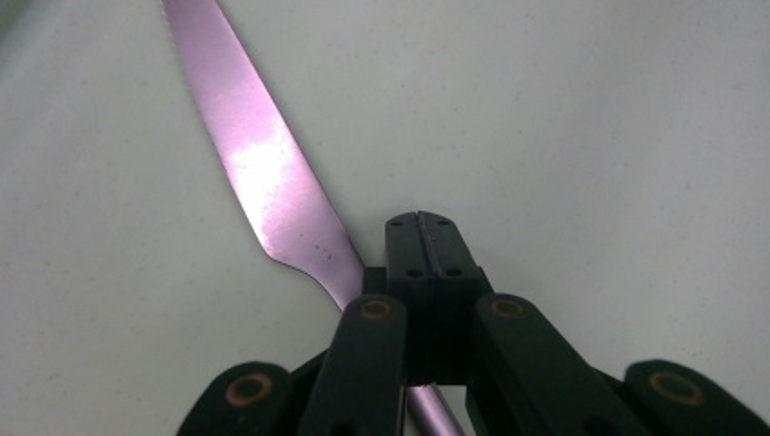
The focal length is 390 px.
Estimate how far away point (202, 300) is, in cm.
10.7
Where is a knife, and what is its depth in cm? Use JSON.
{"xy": [264, 182], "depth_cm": 11.0}
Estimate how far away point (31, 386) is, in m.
0.099
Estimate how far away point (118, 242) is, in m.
0.104
